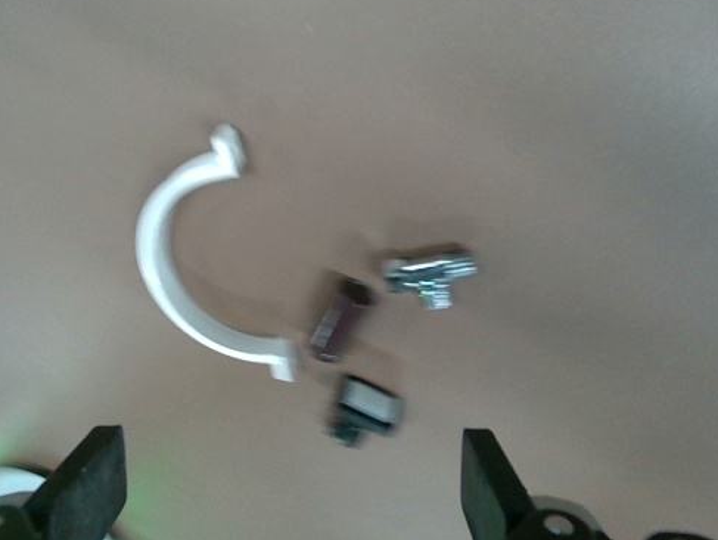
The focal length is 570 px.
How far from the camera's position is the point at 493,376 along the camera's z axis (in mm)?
453

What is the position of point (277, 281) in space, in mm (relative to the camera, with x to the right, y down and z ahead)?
(-62, 8, 436)

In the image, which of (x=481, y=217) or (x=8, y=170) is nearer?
(x=481, y=217)

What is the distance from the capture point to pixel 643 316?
411mm

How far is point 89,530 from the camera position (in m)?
0.129

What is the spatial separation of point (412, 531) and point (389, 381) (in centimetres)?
18.1

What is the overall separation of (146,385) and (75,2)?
1.047ft

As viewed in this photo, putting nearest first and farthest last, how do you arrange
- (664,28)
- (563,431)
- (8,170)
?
(664,28) < (8,170) < (563,431)

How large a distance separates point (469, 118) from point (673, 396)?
0.864 ft

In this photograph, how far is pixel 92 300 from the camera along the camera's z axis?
0.468 m

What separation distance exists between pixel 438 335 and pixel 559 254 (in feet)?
0.352

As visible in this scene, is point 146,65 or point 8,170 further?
point 8,170

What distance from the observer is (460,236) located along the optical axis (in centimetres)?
39.9

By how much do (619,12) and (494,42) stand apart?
0.069m

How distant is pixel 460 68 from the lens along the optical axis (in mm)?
344

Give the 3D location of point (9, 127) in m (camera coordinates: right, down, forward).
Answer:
(-0.257, -0.104, 0.400)

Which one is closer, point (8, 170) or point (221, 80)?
point (221, 80)

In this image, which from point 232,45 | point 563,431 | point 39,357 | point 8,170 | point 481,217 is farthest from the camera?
point 39,357

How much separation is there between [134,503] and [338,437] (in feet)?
0.862

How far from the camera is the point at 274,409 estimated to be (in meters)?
0.501

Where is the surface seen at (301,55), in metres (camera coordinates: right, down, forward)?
(-0.036, -0.135, 0.351)

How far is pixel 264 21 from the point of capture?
0.344 metres

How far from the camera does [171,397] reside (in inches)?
20.11
